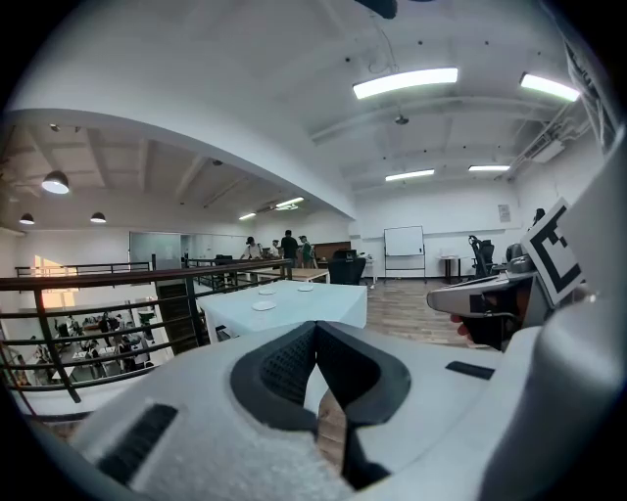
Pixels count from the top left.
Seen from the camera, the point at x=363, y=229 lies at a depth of 489 centimeters.
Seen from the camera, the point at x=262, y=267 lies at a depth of 164 centimeters.
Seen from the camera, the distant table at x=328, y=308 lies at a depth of 83 centimeters.
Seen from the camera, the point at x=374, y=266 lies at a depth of 447 centimeters.
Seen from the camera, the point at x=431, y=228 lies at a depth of 384 centimeters.
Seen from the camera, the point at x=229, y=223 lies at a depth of 605 centimeters.
